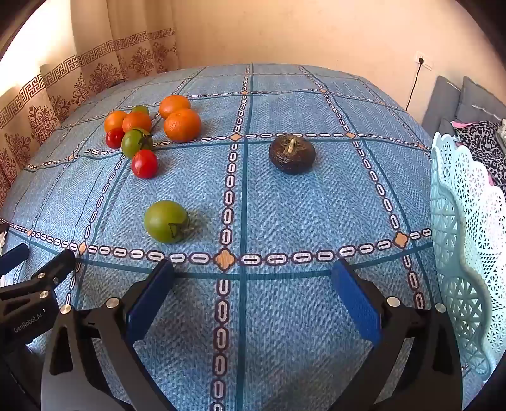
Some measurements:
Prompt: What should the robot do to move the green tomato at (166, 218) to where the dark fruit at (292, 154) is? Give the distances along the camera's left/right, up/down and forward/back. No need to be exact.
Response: 8 centimeters right; 5 centimeters up; 4 centimeters forward

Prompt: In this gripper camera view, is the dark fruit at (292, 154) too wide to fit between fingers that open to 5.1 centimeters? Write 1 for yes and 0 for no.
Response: 0

